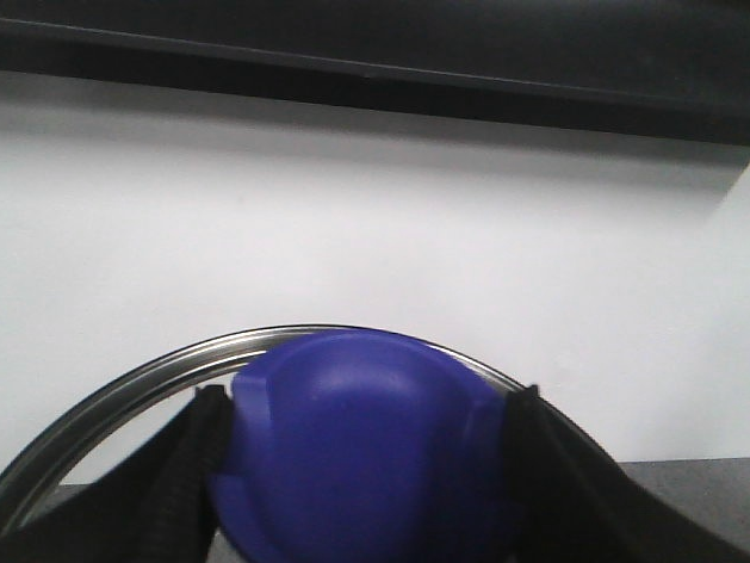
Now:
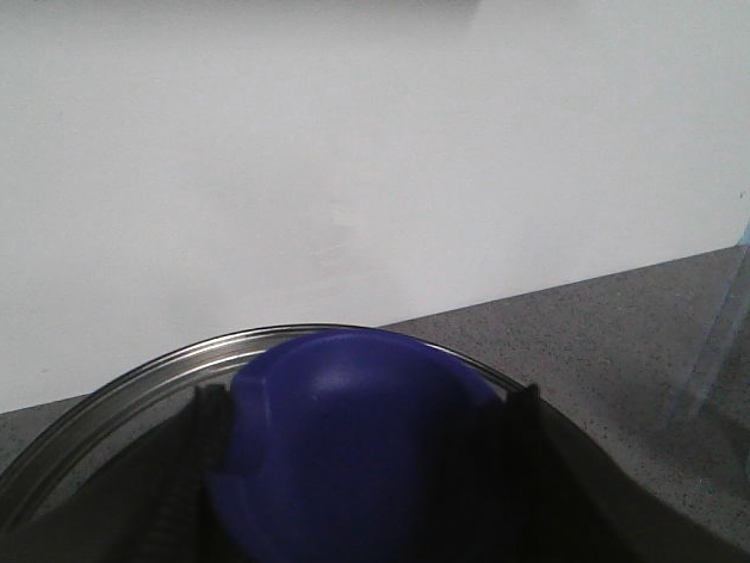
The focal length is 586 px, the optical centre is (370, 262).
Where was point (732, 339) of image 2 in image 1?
out of view
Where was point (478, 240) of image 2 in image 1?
[688, 401]
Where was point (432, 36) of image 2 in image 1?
[676, 228]
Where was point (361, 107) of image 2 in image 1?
[606, 277]
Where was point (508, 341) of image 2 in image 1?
[710, 505]
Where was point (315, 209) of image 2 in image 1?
[550, 353]
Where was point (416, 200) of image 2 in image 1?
[638, 358]
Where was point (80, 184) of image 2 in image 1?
[388, 312]
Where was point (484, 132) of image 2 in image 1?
[710, 308]
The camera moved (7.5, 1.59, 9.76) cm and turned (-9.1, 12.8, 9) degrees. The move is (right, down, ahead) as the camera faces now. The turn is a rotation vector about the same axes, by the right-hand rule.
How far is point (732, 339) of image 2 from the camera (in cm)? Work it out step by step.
Same point in image 1: out of view, so can't triangulate
Depth ≈ 50.1 cm
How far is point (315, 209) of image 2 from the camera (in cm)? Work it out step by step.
Same point in image 1: (550, 353)
Lens distortion: small
Without the rotation = (550, 353) rotated by (9.1, -12.8, -9) degrees = (417, 240)
Parallax in x = 417 - 315 = 102 px
Pixels from centre = 417 - 370 = 47 px
Depth = (focal length * move right - pixels from centre * move ahead) / parallax = (586 * 7.5 - 47 * 9.76) / 102 = (4395 - 458.72) / 102 = 3936.28 / 102 = 38.6 cm
